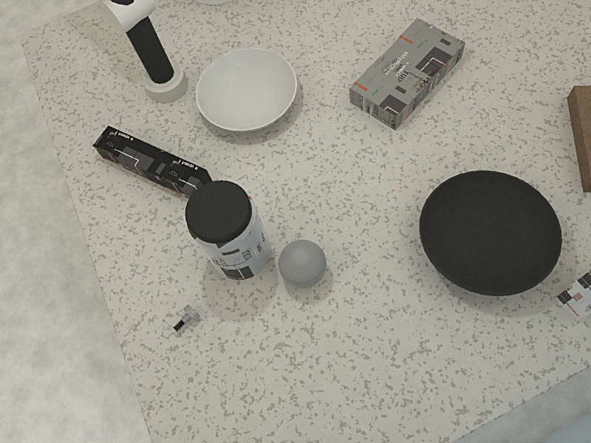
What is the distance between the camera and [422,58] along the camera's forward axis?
825mm

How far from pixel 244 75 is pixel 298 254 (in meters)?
0.370

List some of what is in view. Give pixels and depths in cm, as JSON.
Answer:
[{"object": "bolt", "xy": [186, 317], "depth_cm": 71.2}, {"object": "ball", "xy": [302, 263], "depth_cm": 67.5}, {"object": "bowl", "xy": [246, 89], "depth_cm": 88.1}, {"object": "jar", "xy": [228, 229], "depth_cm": 61.3}]

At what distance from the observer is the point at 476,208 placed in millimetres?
745

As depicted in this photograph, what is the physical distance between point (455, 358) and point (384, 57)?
479 mm

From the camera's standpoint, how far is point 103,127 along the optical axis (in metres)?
0.886

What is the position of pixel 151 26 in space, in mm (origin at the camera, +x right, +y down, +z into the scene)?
(-217, -296, 778)

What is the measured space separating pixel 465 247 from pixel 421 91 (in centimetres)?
25.7

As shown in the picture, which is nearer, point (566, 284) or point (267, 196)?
point (566, 284)

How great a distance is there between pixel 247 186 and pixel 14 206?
1.234 meters

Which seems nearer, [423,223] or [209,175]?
[423,223]

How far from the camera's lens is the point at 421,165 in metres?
0.789

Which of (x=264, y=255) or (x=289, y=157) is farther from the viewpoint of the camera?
(x=289, y=157)

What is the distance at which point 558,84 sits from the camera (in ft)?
2.698

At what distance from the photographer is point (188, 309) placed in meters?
0.709

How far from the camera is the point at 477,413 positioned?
63.8 centimetres

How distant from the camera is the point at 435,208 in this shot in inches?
28.81

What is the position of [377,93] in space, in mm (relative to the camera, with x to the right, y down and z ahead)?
(129, -201, 807)
